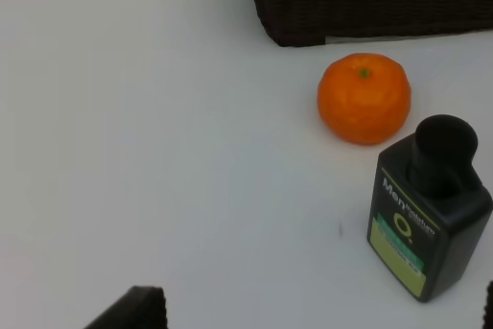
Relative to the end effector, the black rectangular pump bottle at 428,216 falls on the right.
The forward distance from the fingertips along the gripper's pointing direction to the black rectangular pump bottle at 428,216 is 18 cm.
